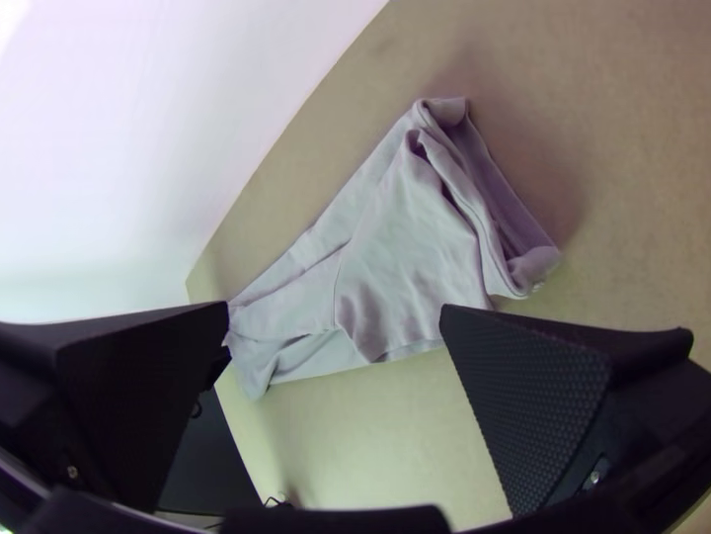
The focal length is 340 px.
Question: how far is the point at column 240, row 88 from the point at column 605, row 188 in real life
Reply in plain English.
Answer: The 3D distance between the point at column 605, row 188 and the point at column 240, row 88 comes to 38.5 centimetres.

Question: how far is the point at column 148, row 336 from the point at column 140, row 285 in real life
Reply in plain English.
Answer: The 3D distance between the point at column 140, row 285 and the point at column 148, row 336 comes to 99.9 centimetres.

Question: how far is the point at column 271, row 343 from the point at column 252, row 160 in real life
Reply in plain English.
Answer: The 3D distance between the point at column 252, row 160 and the point at column 271, row 343 comes to 29.2 centimetres.

